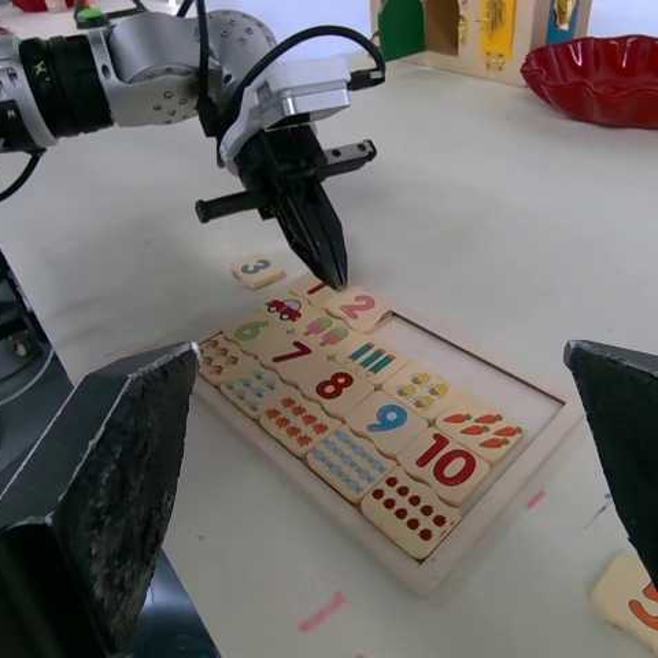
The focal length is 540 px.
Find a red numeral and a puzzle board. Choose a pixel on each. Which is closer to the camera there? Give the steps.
Red numeral: at (332, 387), depth ≈ 28.1 cm
Puzzle board: at (417, 455), depth ≈ 24.2 cm
Compare the depths: 24.2 < 28.1
Answer: puzzle board
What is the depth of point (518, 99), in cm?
62.1
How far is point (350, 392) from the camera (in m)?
0.276
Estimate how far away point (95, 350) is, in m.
0.334
